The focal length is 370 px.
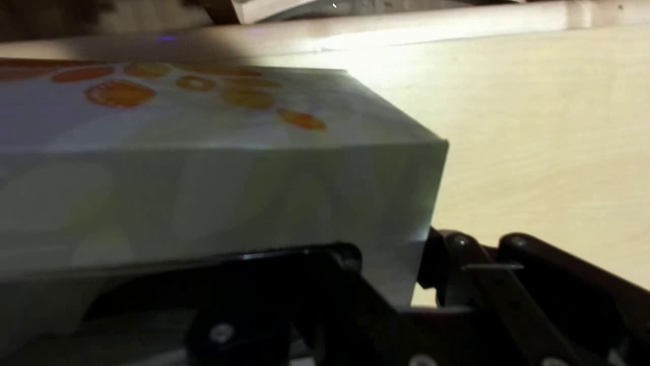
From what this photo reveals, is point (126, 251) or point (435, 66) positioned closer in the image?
point (126, 251)

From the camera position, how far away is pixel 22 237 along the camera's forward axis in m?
0.09

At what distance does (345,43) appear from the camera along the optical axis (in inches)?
12.17

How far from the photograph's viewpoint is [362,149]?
4.30 inches

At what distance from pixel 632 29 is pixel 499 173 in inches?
6.89

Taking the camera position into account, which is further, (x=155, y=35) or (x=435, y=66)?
(x=435, y=66)

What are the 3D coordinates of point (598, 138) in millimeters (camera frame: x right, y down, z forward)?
(272, -46, 375)

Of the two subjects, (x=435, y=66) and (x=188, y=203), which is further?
(x=435, y=66)

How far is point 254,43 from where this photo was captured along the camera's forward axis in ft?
0.98

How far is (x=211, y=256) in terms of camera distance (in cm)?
11.0

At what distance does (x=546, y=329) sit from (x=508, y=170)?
1.060 ft

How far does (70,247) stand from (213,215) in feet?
0.12

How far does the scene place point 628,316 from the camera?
93mm

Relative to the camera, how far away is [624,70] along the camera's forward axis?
14.07 inches

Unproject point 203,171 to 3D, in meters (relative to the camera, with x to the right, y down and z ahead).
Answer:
(-0.033, -0.003, 0.099)

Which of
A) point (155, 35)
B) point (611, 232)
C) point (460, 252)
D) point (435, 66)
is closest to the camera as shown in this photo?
point (460, 252)

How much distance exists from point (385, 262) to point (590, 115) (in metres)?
0.36

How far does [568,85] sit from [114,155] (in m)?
0.39

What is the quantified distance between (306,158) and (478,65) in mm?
286

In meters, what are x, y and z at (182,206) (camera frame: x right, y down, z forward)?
(-0.039, 0.006, 0.101)

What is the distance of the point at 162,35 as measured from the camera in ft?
0.96

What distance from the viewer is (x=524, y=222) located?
0.39 meters

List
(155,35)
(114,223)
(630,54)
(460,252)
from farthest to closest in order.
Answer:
1. (630,54)
2. (155,35)
3. (460,252)
4. (114,223)
